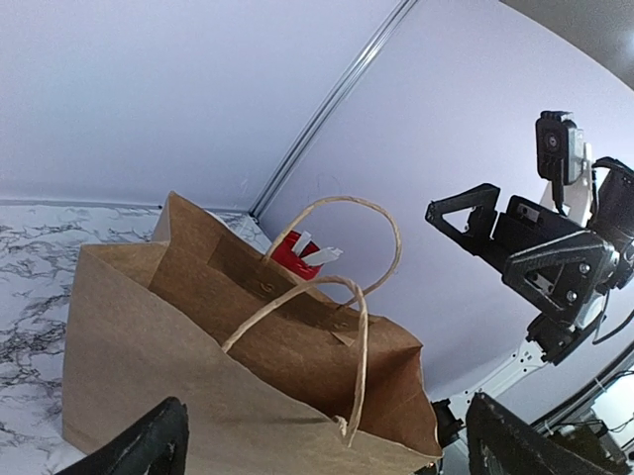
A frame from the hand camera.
Along the viewing direction, how far away is point (93, 373) (cm)? -> 18.5 cm
i need the depth for point (292, 259)
Give it in cm. -> 64.2 cm
i need the depth for point (339, 111)
Give it in cm. -> 91.3 cm
what is distance between point (93, 373) and point (292, 259)
Give it in cm. -> 47.2 cm
